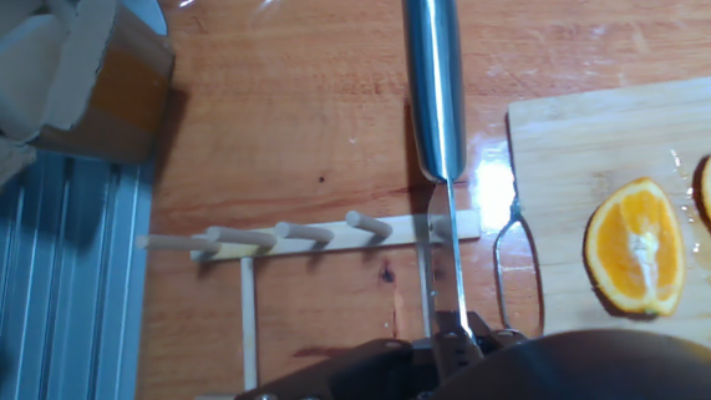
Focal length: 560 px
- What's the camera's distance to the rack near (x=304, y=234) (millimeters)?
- 337 mm or so.
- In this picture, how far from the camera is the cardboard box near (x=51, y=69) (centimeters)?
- 36.9 cm, roughly.
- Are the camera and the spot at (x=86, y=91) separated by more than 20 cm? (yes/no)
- Yes.
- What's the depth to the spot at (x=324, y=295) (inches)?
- Close to 16.2 in.
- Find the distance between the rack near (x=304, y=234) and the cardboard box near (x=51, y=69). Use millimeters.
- Approximately 200 mm.
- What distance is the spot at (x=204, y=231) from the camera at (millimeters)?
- Its depth is about 440 mm.
